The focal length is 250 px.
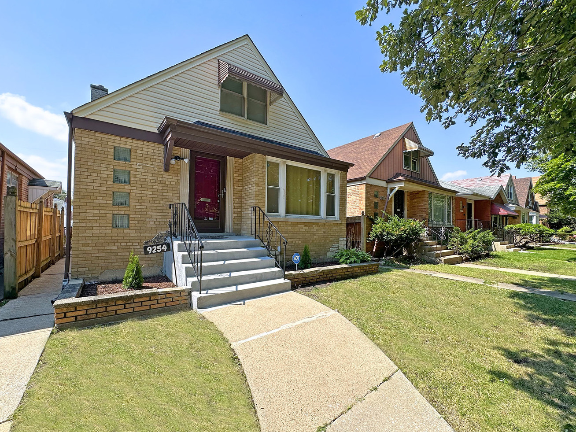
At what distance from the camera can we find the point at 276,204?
26.3 ft

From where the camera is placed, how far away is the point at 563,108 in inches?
174

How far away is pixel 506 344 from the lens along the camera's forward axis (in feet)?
12.1

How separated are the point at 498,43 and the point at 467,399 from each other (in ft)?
21.0

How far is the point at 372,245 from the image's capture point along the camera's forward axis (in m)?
11.6

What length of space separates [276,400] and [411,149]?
15.6m

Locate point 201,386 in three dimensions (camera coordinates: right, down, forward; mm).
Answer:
(-884, 1754, 2574)

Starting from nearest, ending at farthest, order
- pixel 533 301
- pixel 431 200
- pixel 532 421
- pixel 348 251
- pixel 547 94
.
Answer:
pixel 532 421
pixel 547 94
pixel 533 301
pixel 348 251
pixel 431 200

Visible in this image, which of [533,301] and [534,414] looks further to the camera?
[533,301]

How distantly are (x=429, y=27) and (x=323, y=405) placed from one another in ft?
20.5

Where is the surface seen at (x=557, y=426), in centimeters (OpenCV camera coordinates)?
(241, 189, 218)

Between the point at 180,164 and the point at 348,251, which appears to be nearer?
the point at 180,164

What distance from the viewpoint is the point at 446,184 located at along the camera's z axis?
787 inches

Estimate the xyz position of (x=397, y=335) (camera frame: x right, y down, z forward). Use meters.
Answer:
(1.70, 1.86, 3.86)

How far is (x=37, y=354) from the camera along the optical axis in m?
3.01

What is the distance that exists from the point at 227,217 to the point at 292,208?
209 cm

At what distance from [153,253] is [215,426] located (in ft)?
15.2

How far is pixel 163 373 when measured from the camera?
9.00 feet

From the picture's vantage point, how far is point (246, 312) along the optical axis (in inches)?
171

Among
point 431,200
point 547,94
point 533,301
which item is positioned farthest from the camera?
point 431,200

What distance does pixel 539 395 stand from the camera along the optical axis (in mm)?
2584

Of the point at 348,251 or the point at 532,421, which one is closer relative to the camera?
the point at 532,421

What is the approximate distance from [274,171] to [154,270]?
4.33 meters
